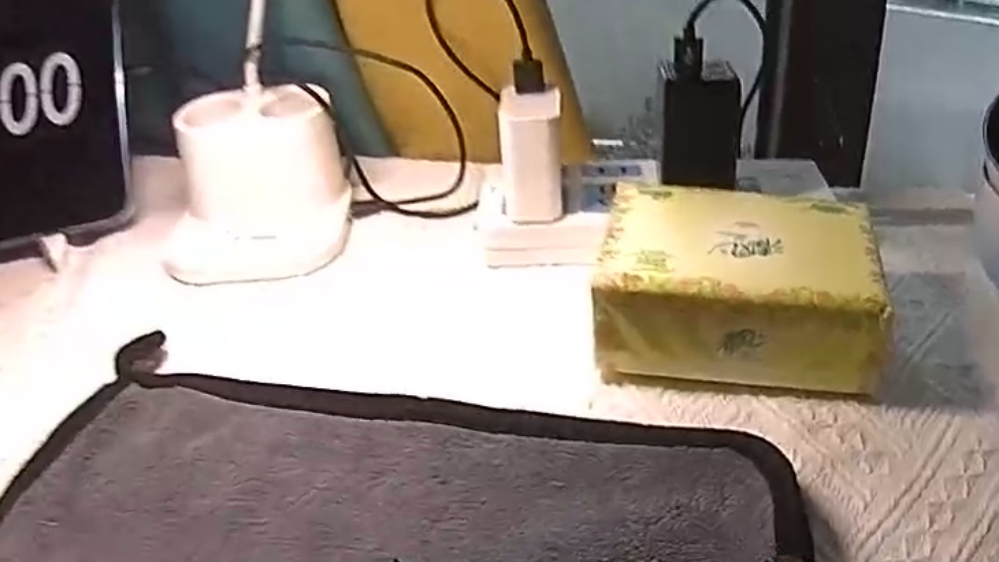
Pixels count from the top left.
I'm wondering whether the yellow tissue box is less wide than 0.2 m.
yes
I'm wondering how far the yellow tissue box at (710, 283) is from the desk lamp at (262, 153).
~0.255 m
